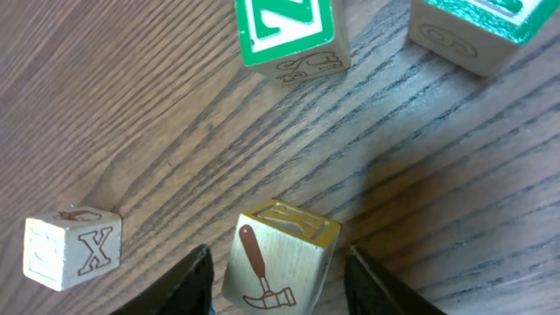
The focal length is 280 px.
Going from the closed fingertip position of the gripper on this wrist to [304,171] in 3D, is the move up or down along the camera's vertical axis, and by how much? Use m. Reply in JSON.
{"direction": "up", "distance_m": 0.029}

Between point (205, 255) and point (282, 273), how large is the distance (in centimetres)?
2.4

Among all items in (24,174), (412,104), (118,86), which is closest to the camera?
(412,104)

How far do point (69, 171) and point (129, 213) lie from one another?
5.6 cm

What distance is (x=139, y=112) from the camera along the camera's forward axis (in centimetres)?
14.9

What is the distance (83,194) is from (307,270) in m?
0.151

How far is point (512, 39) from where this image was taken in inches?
2.49

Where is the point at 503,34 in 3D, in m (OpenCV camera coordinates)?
(0.051, -0.028, 0.064)

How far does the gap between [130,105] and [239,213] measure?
0.085 m

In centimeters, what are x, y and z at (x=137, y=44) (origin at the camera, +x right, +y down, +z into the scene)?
(-7.4, -5.9, 14.9)

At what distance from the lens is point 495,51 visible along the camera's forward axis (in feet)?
0.234

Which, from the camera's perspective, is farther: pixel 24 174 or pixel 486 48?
pixel 24 174

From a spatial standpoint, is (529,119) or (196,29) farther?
(196,29)

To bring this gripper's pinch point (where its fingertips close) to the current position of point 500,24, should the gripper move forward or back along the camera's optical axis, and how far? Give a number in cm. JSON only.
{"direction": "back", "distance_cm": 3.1}

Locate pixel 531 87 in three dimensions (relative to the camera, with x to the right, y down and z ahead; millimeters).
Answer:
(78, -21, 86)

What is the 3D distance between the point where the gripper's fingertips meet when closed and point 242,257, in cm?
1.2

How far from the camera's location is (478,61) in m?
0.082

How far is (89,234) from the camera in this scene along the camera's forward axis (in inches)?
5.44

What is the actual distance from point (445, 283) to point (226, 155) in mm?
97

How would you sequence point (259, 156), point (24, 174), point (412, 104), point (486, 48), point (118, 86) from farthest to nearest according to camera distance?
point (24, 174)
point (118, 86)
point (259, 156)
point (412, 104)
point (486, 48)

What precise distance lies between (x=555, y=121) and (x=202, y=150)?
12.8 cm

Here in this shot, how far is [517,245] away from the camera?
0.288ft

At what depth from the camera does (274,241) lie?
0.283 feet

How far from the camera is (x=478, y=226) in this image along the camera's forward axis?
3.62 inches

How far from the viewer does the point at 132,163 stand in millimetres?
152

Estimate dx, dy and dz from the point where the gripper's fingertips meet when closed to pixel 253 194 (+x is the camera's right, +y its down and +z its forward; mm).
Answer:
(-10, -18, 29)

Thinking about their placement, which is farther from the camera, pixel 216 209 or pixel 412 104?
pixel 216 209
